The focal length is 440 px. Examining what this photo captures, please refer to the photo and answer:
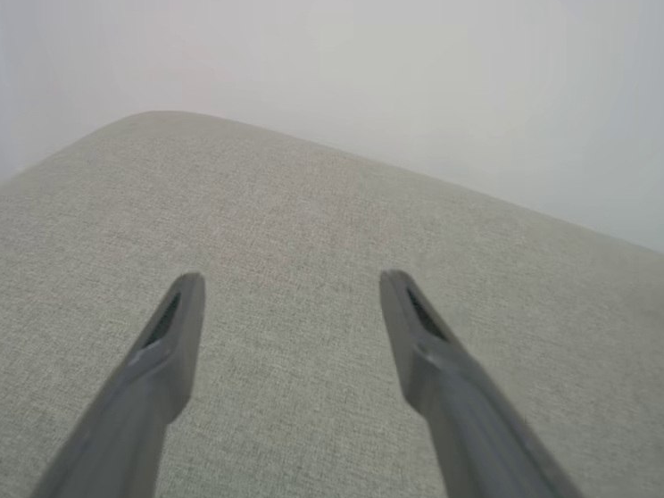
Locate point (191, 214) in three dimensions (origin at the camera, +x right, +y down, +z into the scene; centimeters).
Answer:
(-9.9, -2.4, 30.0)

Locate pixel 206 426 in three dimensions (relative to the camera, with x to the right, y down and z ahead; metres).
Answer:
(-0.055, 0.078, 0.187)

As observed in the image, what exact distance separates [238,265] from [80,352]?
10.1 cm

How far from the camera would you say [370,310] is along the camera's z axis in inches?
10.31

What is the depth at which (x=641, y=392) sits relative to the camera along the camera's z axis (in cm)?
26.2

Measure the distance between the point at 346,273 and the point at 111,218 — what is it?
6.33 inches

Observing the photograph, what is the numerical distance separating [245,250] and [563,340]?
208mm

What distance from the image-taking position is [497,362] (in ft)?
0.83

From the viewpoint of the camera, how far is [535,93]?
1.822 ft

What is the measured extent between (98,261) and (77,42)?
1.580 feet

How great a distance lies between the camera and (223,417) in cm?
19.2

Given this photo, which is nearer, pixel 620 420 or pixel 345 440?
pixel 345 440

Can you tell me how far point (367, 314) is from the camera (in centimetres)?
25.7

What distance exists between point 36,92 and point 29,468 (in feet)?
2.10

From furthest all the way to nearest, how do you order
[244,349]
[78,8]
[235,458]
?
[78,8], [244,349], [235,458]

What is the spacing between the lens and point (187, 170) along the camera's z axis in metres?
0.35

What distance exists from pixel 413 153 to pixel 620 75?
0.26 meters

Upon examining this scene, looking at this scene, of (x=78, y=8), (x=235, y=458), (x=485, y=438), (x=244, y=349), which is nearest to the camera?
(x=485, y=438)

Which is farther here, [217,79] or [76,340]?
[217,79]

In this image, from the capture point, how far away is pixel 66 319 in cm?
21.0

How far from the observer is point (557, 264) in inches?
13.99

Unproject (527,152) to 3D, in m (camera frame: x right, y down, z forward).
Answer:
(0.256, -0.128, 0.594)
